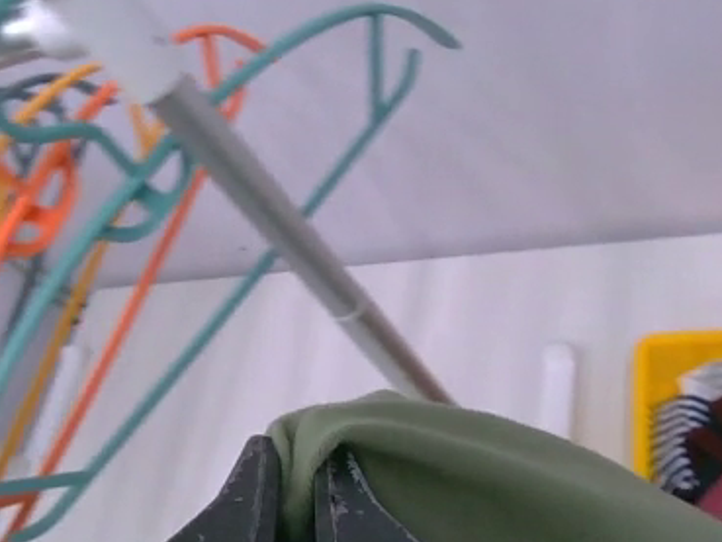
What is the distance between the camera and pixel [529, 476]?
Roughly 15.2 cm.
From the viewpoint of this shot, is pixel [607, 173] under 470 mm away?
No
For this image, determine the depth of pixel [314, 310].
I'd estimate 89.8 cm.
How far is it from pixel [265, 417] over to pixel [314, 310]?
Roughly 14.2 cm.
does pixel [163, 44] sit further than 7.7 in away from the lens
Yes
